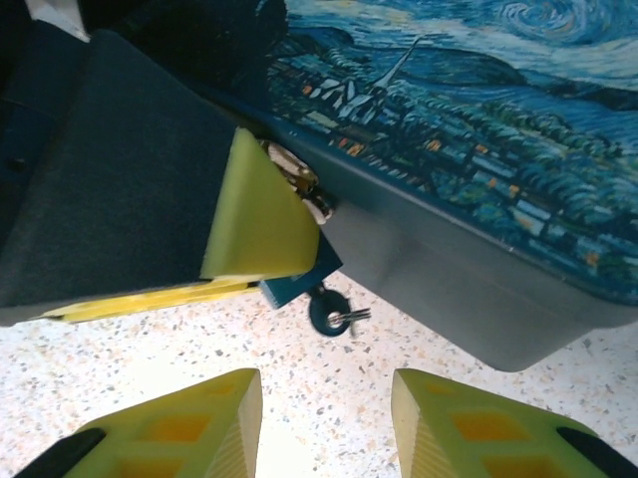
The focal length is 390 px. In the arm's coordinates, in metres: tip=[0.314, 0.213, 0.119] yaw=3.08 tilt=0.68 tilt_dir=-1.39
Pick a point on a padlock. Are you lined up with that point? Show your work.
Padlock: at (301, 187)
Spot straight below the gripper: (366, 351)
Error right in the image ~ -0.007 m
Error up in the image ~ 0.053 m
Image right, in the arm's axes = (cos(yaw), sin(yaw)) = (cos(3.08), sin(3.08)) = (-0.998, 0.062)
Image up, in the arm's axes = (-sin(yaw), cos(yaw)) = (-0.062, -0.998)
Move = error right * image right + error up * image up = -0.007 * (-0.998, 0.062) + 0.053 * (-0.062, -0.998) = (0.004, -0.053) m
Goal = tip + move = (0.314, 0.213) + (0.004, -0.053) = (0.318, 0.160) m
Distance to move = sqrt(0.004**2 + (-0.053)**2) = 0.053 m
Lined up (within 0.02 m)? 0.053 >= 0.02, so no
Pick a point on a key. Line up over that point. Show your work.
Key: at (332, 315)
Spot straight below the gripper: (366, 351)
Error right in the image ~ -0.002 m
Error up in the image ~ 0.017 m
Image right, in the arm's axes = (cos(yaw), sin(yaw)) = (cos(3.08), sin(3.08)) = (-0.998, 0.062)
Image up, in the arm's axes = (-sin(yaw), cos(yaw)) = (-0.062, -0.998)
Move = error right * image right + error up * image up = -0.002 * (-0.998, 0.062) + 0.017 * (-0.062, -0.998) = (0.001, -0.017) m
Goal = tip + move = (0.314, 0.213) + (0.001, -0.017) = (0.315, 0.196) m
Distance to move = sqrt(0.001**2 + (-0.017)**2) = 0.017 m
Lined up already (within 0.02 m)? 0.017 < 0.02, so yes
